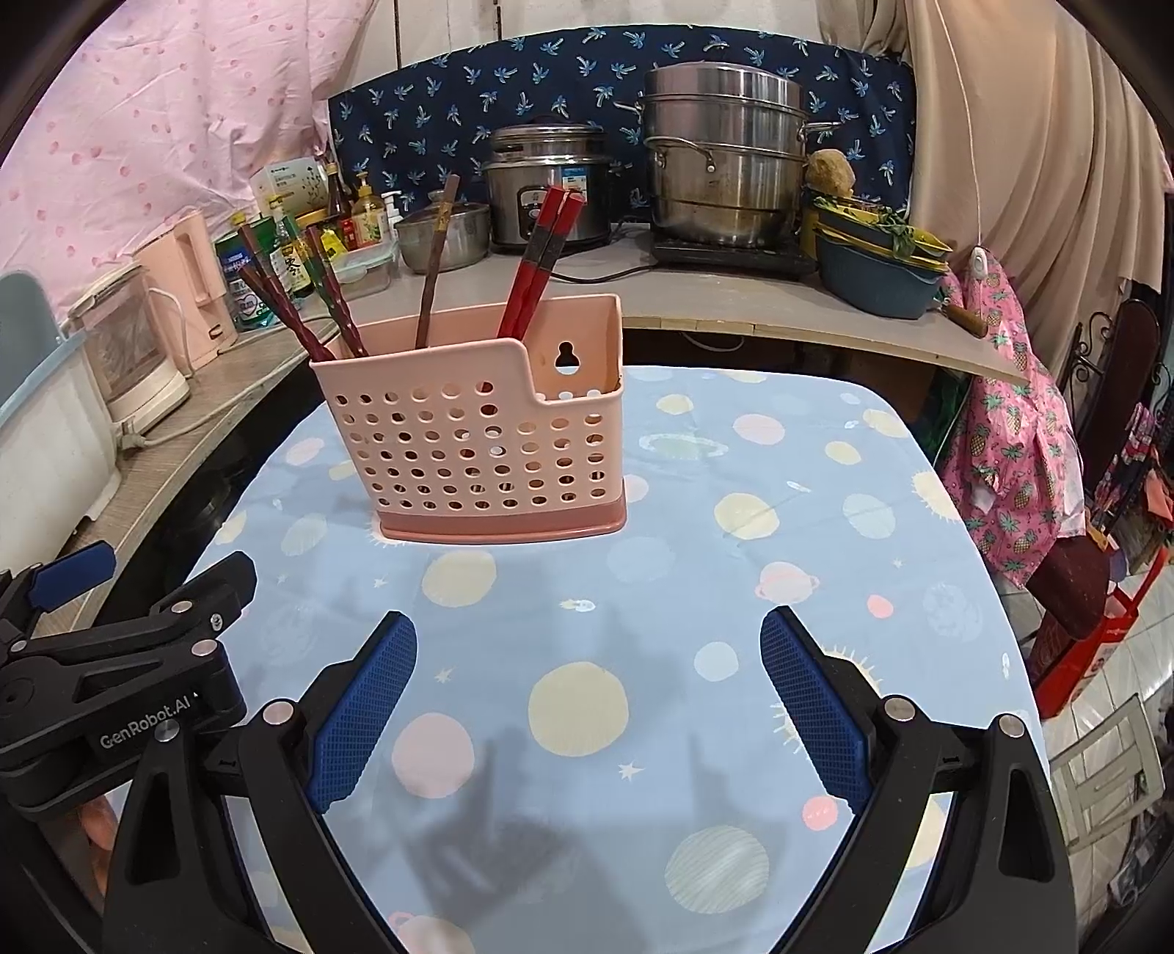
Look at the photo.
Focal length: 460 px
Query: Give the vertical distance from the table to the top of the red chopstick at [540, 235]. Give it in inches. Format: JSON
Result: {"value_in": 8.4}
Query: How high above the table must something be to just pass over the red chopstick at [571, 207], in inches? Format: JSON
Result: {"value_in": 8.3}
